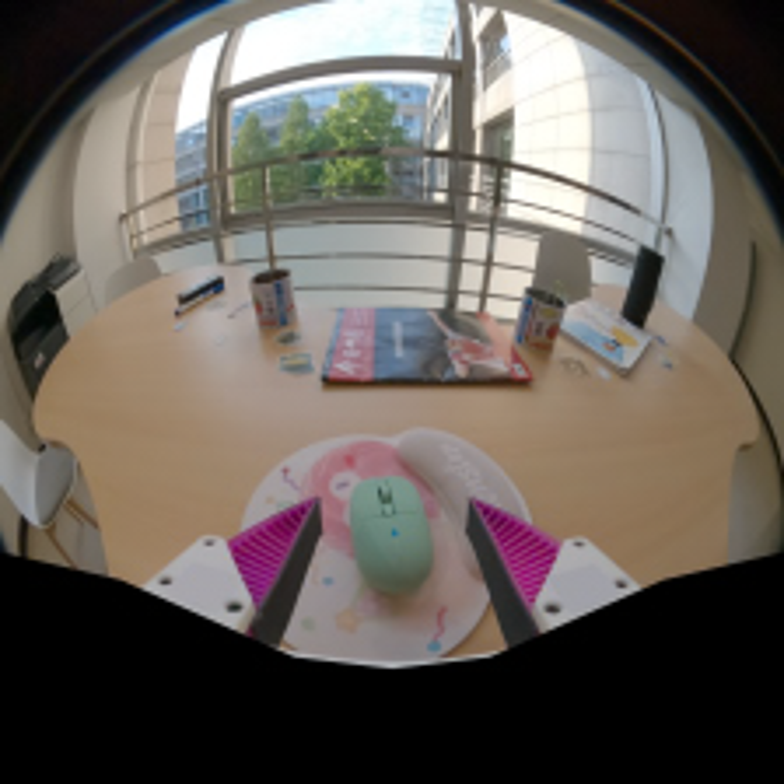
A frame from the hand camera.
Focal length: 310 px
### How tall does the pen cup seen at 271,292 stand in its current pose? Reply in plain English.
It's 85 millimetres tall.

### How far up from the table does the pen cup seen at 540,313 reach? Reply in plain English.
Its top is 86 millimetres up.

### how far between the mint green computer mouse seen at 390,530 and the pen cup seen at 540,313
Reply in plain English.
Best guess: 378 millimetres.

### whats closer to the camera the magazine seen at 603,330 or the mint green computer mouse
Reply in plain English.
The mint green computer mouse sits closer.

